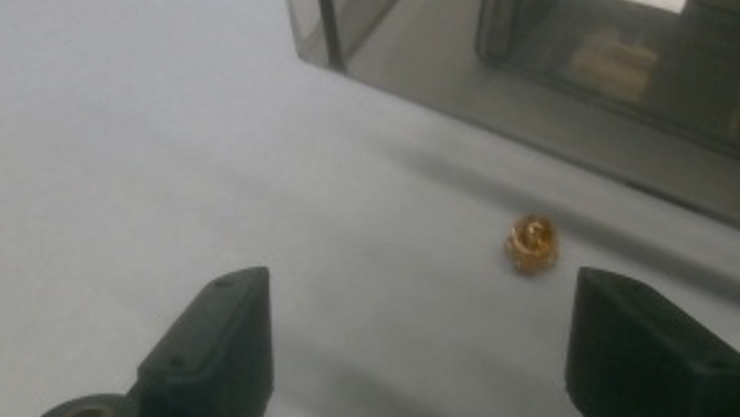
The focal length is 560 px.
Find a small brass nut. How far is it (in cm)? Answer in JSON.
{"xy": [531, 242], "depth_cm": 13.9}
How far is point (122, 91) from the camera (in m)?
0.178
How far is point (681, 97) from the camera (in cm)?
14.8
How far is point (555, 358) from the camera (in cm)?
12.8
